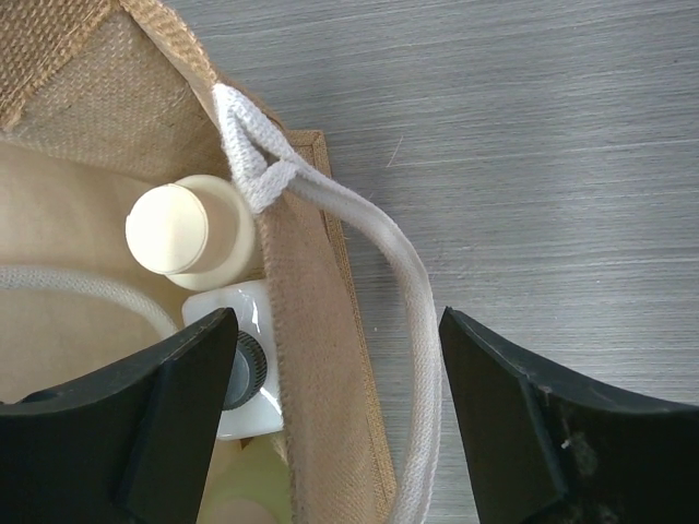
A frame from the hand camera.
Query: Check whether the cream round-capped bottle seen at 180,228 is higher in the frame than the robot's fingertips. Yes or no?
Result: yes
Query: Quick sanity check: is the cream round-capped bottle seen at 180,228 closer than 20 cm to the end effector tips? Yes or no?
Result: yes
